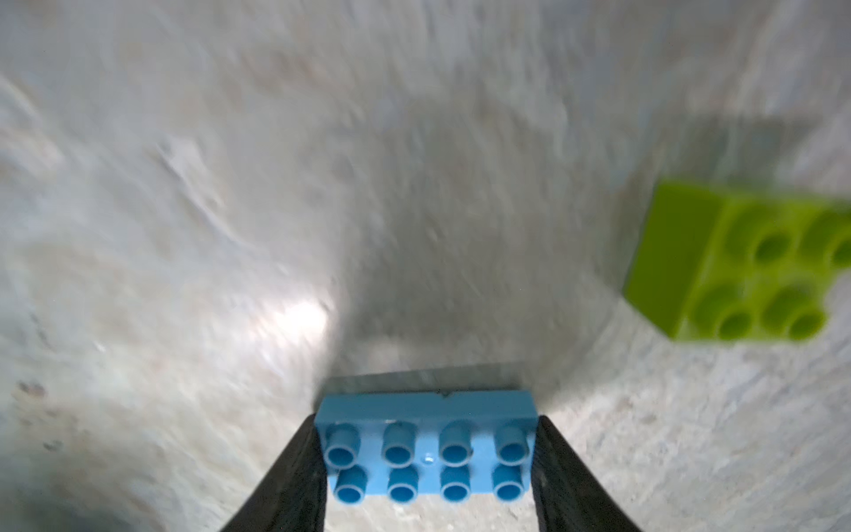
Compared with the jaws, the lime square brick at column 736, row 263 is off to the right.
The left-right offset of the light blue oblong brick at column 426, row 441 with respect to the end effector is 3 mm left.
